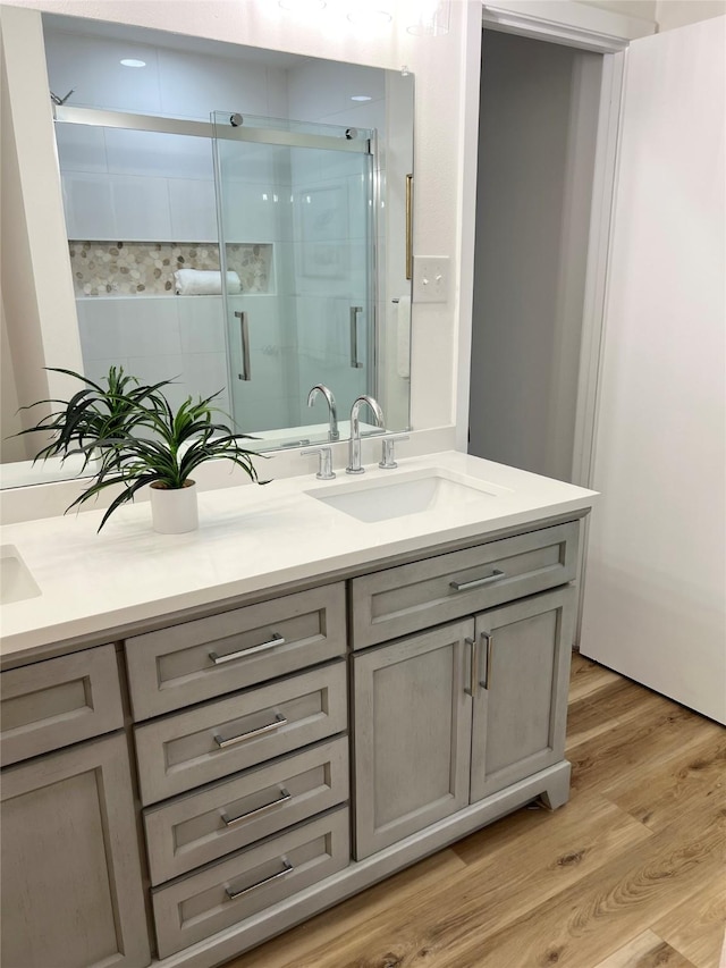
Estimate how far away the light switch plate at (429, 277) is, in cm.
216.4
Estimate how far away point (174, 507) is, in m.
1.57
